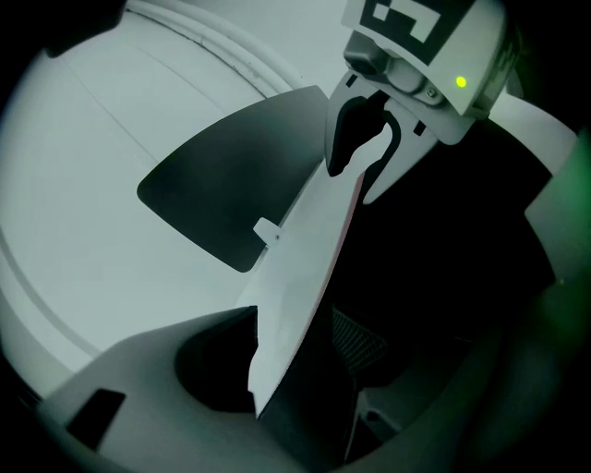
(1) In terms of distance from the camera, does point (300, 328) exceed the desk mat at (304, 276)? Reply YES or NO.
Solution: NO.
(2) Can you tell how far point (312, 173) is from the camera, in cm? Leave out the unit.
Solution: 39.0
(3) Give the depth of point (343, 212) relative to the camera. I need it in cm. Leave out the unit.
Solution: 20.2
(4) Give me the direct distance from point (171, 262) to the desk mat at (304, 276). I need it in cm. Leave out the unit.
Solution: 28.3
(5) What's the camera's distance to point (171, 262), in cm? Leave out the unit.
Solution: 23.7
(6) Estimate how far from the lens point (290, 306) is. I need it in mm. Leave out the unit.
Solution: 160
